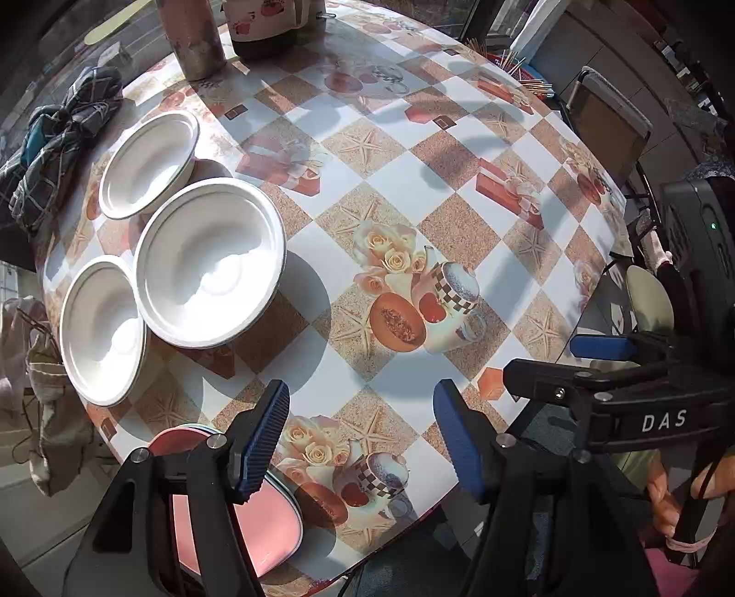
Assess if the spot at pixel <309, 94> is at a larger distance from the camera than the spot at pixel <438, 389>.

yes

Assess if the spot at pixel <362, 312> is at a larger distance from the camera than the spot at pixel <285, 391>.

yes

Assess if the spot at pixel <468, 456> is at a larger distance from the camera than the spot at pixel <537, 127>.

no

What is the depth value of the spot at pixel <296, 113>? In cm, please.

about 24.8 centimetres

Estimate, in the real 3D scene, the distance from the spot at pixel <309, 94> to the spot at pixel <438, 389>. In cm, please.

about 33.2 centimetres

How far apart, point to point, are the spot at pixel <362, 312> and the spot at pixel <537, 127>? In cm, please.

about 36.5 centimetres

